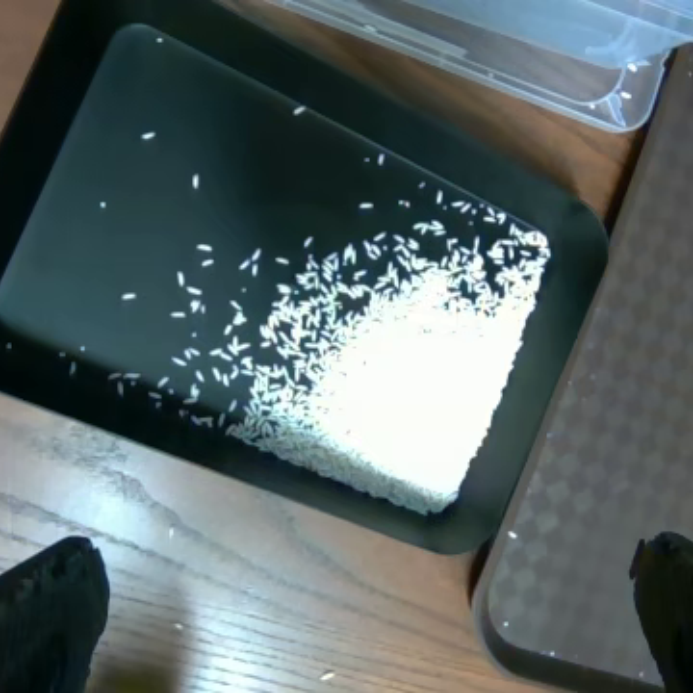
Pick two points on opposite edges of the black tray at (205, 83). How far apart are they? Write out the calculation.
Real size ≈ 20.3 cm
Opposite edges: (193, 461), (348, 79)
Size in the image = √((348 − 193)² + (461 − 79)²) = 412 px
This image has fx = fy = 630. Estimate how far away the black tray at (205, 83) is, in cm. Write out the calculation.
Depth = focal length × real size / size in the image = 630 × 20.3 / 412 = 31.0 cm
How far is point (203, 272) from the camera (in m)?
0.309
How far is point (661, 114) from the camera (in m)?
0.358
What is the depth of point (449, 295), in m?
0.337
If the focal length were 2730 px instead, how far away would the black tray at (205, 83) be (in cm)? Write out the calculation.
Depth = focal length × real size / size in the image = 2730 × 20.3 / 412 = 134.5 cm
